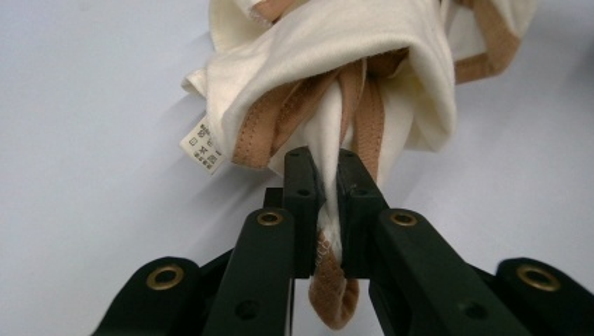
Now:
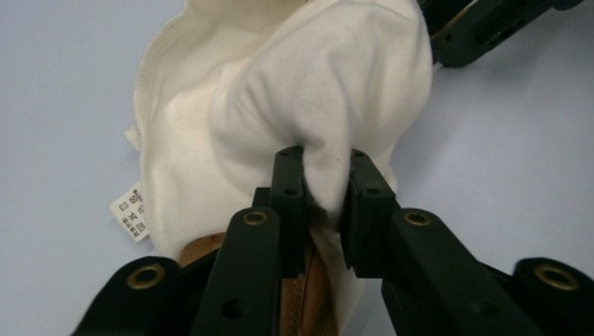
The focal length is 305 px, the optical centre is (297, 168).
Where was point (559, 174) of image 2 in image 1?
[493, 186]
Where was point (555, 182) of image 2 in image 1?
[489, 192]
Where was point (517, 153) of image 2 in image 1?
[465, 166]
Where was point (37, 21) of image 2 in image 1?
out of view
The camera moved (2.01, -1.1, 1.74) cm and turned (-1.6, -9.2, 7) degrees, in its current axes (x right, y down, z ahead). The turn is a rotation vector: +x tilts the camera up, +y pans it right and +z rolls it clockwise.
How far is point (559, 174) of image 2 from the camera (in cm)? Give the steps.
Same point in image 1: (493, 186)
Lens distortion: small
Corrected for the turn = (493, 186) rotated by (1.6, 9.2, -7) degrees = (571, 149)
Disparity in y = 149 − 174 = -25 px
Pixels from centre = 149 − 168 = -19 px
Depth = (focal length × move down − pixels from centre × move ahead) ÷ disparity = (305 × (-1.1) − (-19) × 1.74) ÷ (-25) = (-335.5 − (-33.06)) ÷ (-25) = -302.44 ÷ (-25) = 12.1 cm
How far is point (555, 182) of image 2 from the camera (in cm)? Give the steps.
Same point in image 1: (489, 192)
Lens distortion: small
Corrected for the turn = (489, 192) rotated by (1.6, 9.2, -7) degrees = (567, 156)
Disparity in y = 156 − 182 = -26 px
Pixels from centre = 156 − 168 = -12 px
Depth = (focal length × move down − pixels from centre × move ahead) ÷ disparity = (305 × (-1.1) − (-12) × 1.74) ÷ (-26) = (-335.5 − (-20.88)) ÷ (-26) = -314.62 ÷ (-26) = 12.1 cm
